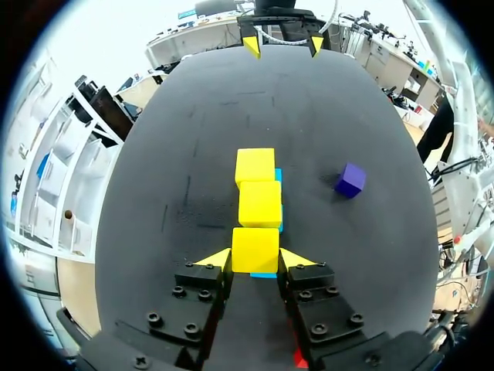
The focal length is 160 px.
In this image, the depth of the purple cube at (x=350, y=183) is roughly 17.5 cm.
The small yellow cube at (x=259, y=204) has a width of 2.9 cm.
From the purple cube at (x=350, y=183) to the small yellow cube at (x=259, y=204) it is 13.2 cm.
